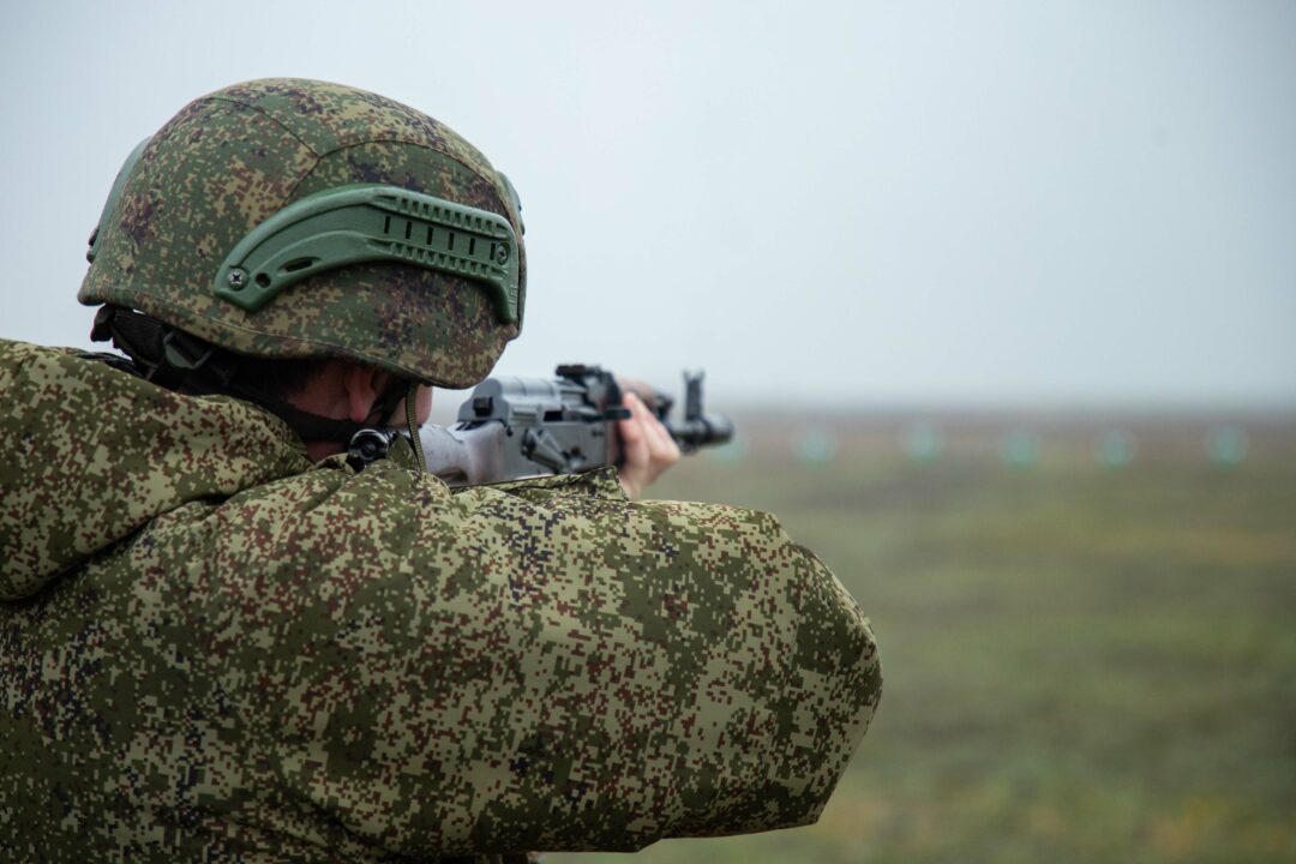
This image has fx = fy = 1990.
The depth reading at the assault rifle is 164.3 cm.
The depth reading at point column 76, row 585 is 101.1 cm.
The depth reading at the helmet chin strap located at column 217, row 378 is 110.1 cm.
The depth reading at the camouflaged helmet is 108.5 cm.
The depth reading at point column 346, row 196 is 108.5 cm.
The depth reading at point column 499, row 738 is 102.0 cm.
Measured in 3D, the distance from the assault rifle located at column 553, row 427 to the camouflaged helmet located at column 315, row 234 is 57.7 cm.
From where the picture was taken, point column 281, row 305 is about 109.1 cm away.
